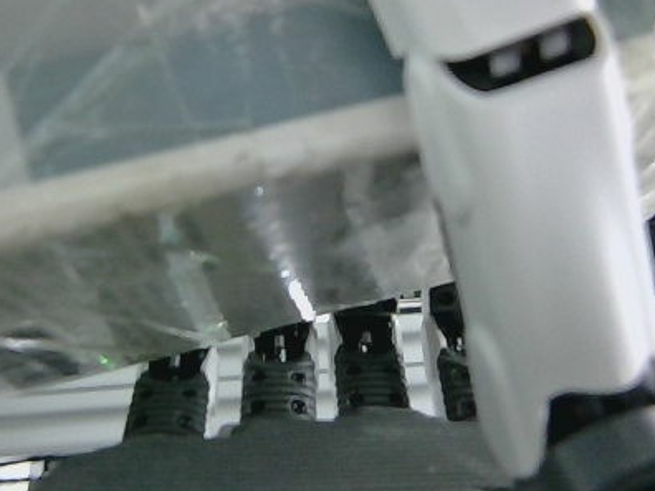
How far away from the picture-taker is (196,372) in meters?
0.169

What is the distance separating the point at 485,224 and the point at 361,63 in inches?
1.14

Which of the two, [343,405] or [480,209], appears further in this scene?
[343,405]

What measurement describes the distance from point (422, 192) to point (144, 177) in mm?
38

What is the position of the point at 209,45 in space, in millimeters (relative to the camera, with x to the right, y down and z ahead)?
(-15, -26, 96)

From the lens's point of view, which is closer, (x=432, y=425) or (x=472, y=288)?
(x=472, y=288)

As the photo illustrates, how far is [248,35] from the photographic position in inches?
3.78

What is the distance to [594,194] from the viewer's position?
7.3 centimetres

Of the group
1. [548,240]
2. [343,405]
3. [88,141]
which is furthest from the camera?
[343,405]

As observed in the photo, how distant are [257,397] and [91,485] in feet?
0.280

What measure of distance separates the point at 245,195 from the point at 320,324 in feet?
0.312

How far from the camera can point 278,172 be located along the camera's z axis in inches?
3.62

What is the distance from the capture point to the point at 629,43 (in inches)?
3.61

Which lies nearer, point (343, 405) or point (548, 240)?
point (548, 240)

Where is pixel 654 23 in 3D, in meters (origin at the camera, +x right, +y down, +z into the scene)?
(0.039, -0.027, 0.093)

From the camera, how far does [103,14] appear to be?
100 millimetres

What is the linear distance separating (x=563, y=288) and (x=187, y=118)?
4.8cm

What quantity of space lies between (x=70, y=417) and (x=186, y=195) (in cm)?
37.7

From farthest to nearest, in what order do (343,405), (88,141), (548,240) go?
1. (343,405)
2. (88,141)
3. (548,240)

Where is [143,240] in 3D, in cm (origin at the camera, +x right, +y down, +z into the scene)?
(-2.5, -0.1, 10.1)

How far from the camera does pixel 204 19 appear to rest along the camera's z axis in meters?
0.097

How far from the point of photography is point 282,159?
0.299ft

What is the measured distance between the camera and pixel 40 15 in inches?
3.97
